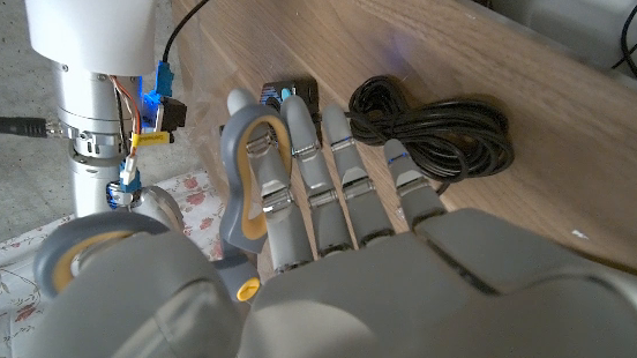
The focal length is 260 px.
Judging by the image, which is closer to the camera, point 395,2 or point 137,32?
point 137,32

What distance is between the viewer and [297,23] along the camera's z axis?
309 millimetres

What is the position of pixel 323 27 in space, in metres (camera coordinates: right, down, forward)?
(0.003, -0.145, 0.277)

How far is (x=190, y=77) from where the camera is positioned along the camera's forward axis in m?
0.72

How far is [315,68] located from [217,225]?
28.35 inches

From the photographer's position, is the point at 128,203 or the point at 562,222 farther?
the point at 128,203

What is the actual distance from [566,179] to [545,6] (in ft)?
1.86

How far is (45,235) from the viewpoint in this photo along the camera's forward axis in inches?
28.95

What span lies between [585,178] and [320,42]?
0.786ft

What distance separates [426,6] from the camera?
19.6 centimetres

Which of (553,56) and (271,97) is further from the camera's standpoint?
(271,97)

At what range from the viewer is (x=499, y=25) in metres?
0.17

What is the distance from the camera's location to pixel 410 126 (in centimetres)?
18.5

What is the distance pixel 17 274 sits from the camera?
646 mm

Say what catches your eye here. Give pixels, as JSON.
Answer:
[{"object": "scissors", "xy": [246, 173]}]

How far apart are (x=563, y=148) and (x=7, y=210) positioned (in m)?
1.30

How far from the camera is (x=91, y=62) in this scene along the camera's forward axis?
165 millimetres

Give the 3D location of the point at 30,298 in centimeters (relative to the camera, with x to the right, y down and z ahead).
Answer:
(-80.1, 30.4, 63.0)
